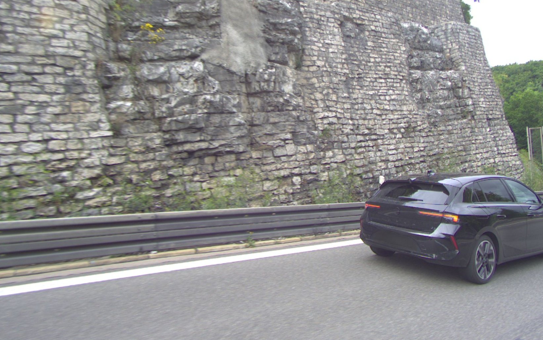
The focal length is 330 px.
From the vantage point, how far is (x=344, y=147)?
9950 mm

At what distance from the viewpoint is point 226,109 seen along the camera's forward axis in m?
7.66

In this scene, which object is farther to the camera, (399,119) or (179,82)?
(399,119)

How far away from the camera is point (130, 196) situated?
5910 millimetres

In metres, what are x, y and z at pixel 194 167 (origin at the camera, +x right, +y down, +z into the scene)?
(-1.73, -0.06, 7.27)

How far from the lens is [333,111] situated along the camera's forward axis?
10.0 meters

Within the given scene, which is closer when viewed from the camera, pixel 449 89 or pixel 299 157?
pixel 299 157

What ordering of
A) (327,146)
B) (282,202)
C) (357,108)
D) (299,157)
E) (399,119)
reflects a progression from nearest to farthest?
(282,202)
(299,157)
(327,146)
(357,108)
(399,119)

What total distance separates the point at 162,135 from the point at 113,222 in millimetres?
2219

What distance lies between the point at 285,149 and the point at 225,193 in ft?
8.14

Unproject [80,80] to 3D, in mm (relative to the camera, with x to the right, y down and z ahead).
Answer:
(-3717, -1664, 6229)

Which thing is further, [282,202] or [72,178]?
[282,202]

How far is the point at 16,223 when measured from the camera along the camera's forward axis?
459 centimetres

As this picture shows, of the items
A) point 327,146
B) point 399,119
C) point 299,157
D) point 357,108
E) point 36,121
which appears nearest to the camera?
point 36,121

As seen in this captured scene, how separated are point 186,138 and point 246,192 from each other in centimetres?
181

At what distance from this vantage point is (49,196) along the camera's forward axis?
5638 millimetres

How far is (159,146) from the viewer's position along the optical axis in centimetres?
689

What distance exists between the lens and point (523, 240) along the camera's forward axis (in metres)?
5.17

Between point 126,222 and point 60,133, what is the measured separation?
2.16 m

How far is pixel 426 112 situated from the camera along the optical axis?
12.9 metres

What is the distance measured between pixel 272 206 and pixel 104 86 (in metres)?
4.23

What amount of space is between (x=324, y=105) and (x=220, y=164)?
399 centimetres

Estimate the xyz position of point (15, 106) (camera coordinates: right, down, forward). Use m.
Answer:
(-4.51, -1.07, 5.60)
